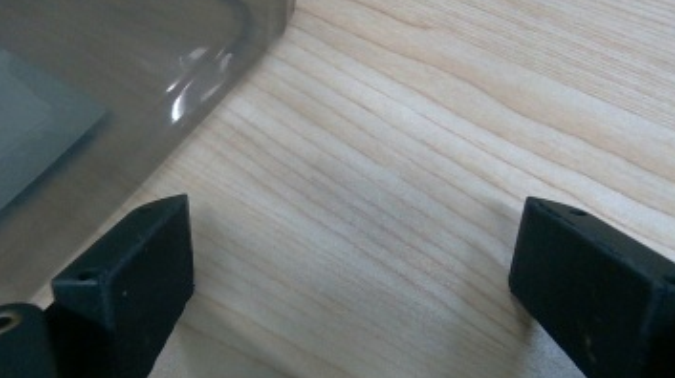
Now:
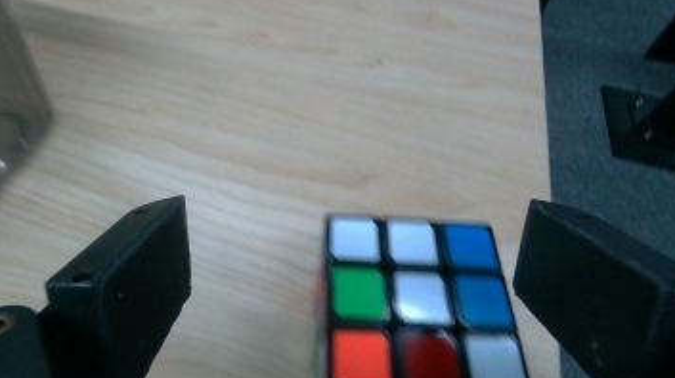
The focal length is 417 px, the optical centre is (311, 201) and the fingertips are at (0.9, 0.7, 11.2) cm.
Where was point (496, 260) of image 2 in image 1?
out of view
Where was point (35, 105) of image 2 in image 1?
out of view
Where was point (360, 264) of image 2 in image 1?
out of view
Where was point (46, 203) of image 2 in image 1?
[269, 145]
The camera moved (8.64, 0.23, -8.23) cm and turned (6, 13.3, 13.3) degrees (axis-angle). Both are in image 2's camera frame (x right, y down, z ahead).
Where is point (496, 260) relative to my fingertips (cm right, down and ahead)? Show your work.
In image 1: out of view, so can't triangulate
Depth ≈ 13.1 cm
Right of the camera = (x − centre x) × depth / focal length = (496 − 311) × 13.1 / 417 = 5.8 cm
Down from the camera = (y − centre y) × depth / focal length = (260 − 201) × 13.1 / 417 = 1.9 cm
Offset = (right, down, depth) − fingertips = (5.8, 1.9, 13.1) − (0.9, 0.7, 11.2) = (4.9, 1.2, 1.9) cm
Between the fingers? maybe
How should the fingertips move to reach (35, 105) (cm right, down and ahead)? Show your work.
In image 1: out of view, so can't triangulate
Depth ≈ 22.2 cm
Right of the camera = (x − centre x) × depth / focal length = (35 − 311) × 22.2 / 417 = -14.7 cm
Down from the camera = (y − centre y) × depth / focal length = (105 − 201) × 22.2 / 417 = -5.1 cm
Offset = (right, down, depth) − fingertips = (-14.7, -5.1, 22.2) − (0.9, 0.7, 11.2) = (-15.6, -5.8, 11.0) cm
Between the fingers? no
